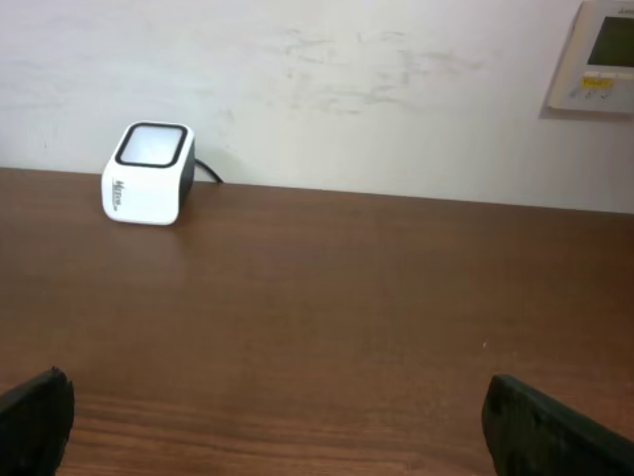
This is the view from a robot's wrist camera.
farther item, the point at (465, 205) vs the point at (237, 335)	point at (465, 205)
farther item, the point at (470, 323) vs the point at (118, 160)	point at (118, 160)
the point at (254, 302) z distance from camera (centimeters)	39
